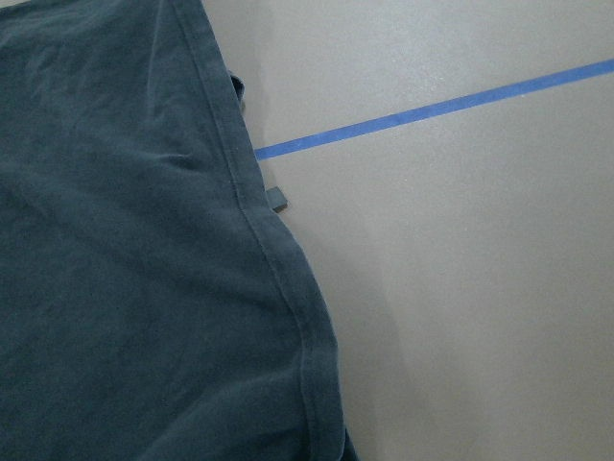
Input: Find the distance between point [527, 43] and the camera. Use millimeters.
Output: 327mm
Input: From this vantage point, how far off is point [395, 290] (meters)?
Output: 0.285m
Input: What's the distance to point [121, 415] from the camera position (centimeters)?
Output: 27.9cm
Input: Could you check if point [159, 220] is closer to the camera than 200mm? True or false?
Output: false
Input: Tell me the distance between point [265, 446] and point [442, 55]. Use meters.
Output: 0.296m
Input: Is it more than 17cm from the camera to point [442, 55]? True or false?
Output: true
